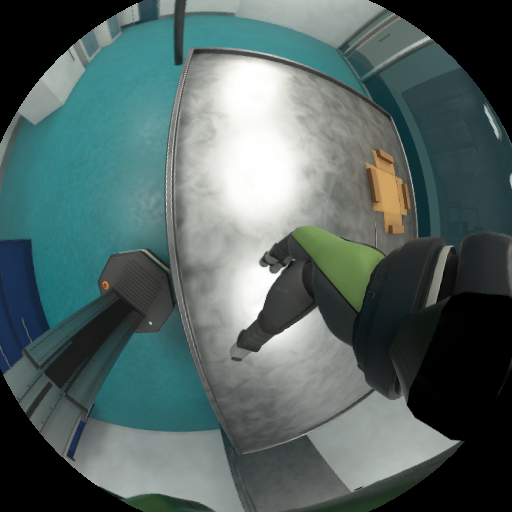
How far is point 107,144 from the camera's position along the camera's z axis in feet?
2.539

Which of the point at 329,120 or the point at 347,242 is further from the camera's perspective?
the point at 329,120

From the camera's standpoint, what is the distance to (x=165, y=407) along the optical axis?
1.091 meters

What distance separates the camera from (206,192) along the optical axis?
288 mm

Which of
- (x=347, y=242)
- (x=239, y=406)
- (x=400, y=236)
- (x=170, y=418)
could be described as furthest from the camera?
(x=170, y=418)

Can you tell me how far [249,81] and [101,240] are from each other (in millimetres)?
1323

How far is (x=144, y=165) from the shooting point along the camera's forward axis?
920mm

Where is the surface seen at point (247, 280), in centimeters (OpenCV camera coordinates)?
(-1.7, 4.8, 32.7)

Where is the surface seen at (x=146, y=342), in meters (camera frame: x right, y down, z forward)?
(-0.881, 0.696, 1.030)

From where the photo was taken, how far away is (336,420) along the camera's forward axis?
1.230 meters

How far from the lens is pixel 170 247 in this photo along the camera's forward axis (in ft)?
0.842

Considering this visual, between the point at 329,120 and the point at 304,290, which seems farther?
the point at 329,120

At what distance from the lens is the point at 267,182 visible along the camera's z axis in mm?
320

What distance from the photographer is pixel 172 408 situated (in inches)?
43.89

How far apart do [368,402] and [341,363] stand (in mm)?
2273

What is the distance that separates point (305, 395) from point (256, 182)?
0.661 metres

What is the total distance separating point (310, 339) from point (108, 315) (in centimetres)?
86.4

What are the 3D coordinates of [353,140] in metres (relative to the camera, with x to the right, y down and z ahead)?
(0.312, -0.370, 0.386)

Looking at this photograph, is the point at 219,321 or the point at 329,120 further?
the point at 329,120

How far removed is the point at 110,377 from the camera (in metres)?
0.906

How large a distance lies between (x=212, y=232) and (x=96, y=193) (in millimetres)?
1330

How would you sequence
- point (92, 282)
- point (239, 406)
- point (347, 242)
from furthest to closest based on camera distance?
point (92, 282) > point (239, 406) > point (347, 242)

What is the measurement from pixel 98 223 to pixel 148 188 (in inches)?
19.30
